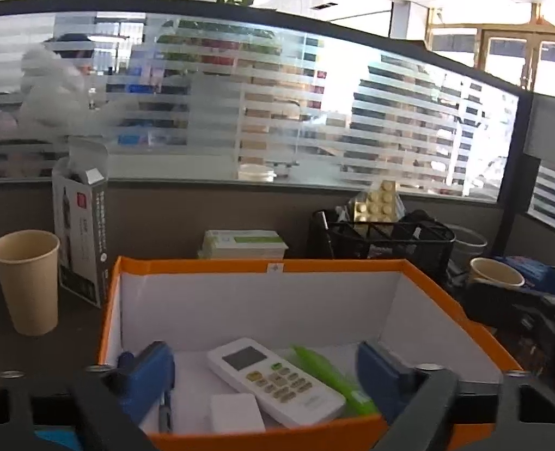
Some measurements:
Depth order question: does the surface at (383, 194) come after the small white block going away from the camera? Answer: yes
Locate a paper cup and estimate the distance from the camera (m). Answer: (26, 280), 0.33 meters
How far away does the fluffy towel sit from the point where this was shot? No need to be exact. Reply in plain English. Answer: I don't see any fluffy towel in this image.
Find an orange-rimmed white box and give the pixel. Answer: (265, 267)
